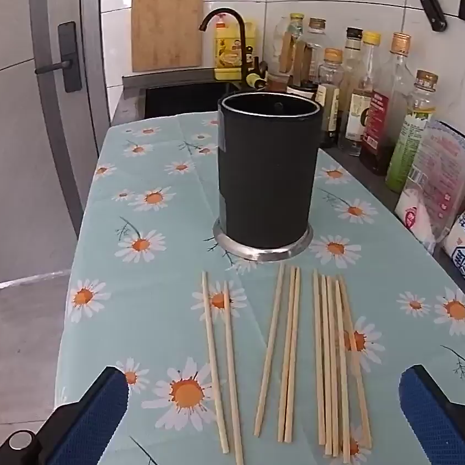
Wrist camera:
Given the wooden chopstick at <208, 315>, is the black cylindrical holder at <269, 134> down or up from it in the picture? up
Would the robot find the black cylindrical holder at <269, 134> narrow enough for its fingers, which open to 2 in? No
